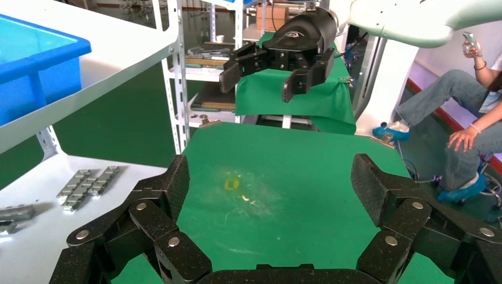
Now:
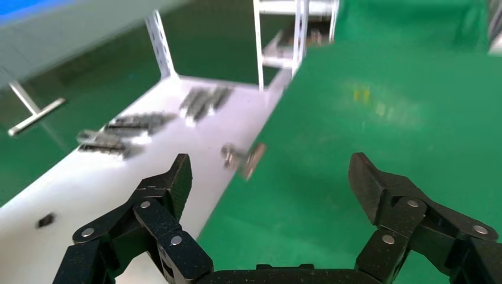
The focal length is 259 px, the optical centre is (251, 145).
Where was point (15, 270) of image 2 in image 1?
out of view
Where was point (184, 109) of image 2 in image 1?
[65, 195]
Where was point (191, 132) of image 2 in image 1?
[69, 221]
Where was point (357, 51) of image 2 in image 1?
[239, 135]
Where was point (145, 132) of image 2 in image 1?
[7, 229]
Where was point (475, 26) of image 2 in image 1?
[343, 103]
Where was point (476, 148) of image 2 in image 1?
[315, 235]
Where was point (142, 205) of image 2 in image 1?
on the gripper
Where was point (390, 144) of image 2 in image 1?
[248, 236]
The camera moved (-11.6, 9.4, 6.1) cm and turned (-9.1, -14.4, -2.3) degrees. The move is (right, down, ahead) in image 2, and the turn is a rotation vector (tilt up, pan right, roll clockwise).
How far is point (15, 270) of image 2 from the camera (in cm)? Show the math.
Match in image 1: out of view, so can't triangulate
Estimated depth ~ 45.9 cm
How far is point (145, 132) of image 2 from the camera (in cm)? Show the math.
Match in image 1: (7, 229)
Lens distortion: small
Corrected for the turn = (7, 229) rotated by (9.1, 14.4, 2.3) degrees = (111, 169)
Shift in y = 169 - 132 = 37 px
Pixels from centre = 169 - 145 = 24 px
Depth = (focal length * move down - pixels from centre * move ahead) / shift = (259 * 9.4 - 24 * 6.1) / 37 = (2434.6 - 146.4) / 37 = 2288.2 / 37 = 61.8 cm
